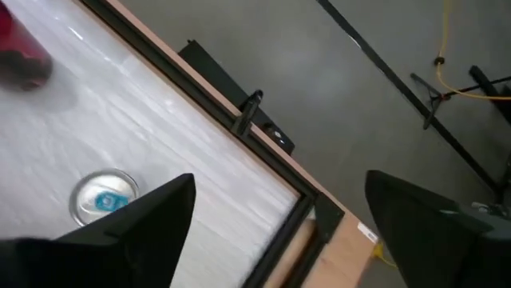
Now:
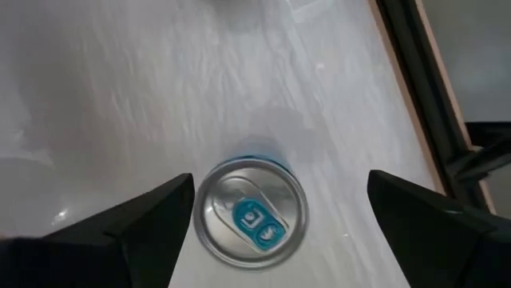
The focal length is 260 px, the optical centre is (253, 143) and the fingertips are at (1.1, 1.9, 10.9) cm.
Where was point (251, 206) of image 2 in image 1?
[105, 195]
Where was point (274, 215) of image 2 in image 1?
[119, 194]
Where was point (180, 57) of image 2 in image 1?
[18, 150]
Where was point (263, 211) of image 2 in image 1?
[112, 196]
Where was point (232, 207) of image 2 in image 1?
[94, 201]
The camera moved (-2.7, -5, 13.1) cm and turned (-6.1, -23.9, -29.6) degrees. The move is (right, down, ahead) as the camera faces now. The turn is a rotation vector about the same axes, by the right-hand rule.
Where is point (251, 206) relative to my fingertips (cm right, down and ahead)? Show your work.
Same point in image 1: (105, 195)
Lens distortion: small
Without the rotation = (105, 195) rotated by (6.1, 23.9, 29.6) degrees = (224, 119)
Shift in y = 119 − 206 = -87 px
Pixels from centre = 119 − 143 = -24 px
Depth = (focal length × move down − pixels from centre × move ahead) / shift = (260 × (-5) − (-24) × 13.1) / (-87) = (-1300 − (-314.4)) / (-87) = -985.6 / (-87) = 11.3 cm
Right of the camera = (x − centre x) × depth / focal length = (251 − 253) × 11.3 / 260 = -0.1 cm
Down from the camera = (y − centre y) × depth / focal length = (206 − 143) × 11.3 / 260 = 2.7 cm
From the fingertips = (right, down, depth) − fingertips = (-0.1, 2.7, 11.3) − (1.1, 1.9, 10.9) = (-1.2, 0.8, 0.4) cm
Would closing now pinch that exact spot? yes
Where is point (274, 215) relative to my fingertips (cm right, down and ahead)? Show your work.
Same point in image 1: (119, 194)
Lens distortion: small
Without the rotation = (119, 194) rotated by (6.1, 23.9, 29.6) degrees = (234, 124)
Shift in y = 124 − 215 = -91 px
Pixels from centre = 124 − 143 = -19 px
Depth = (focal length × move down − pixels from centre × move ahead) / shift = (260 × (-5) − (-19) × 13.1) / (-91) = (-1300 − (-248.9)) / (-91) = -1051.1 / (-91) = 11.6 cm
Right of the camera = (x − centre x) × depth / focal length = (274 − 253) × 11.6 / 260 = 0.9 cm
Down from the camera = (y − centre y) × depth / focal length = (215 − 143) × 11.6 / 260 = 3.2 cm
From the fingertips = (right, down, depth) − fingertips = (0.9, 3.2, 11.6) − (1.1, 1.9, 10.9) = (-0.2, 1.3, 0.7) cm
Would closing now pinch that exact spot? maybe
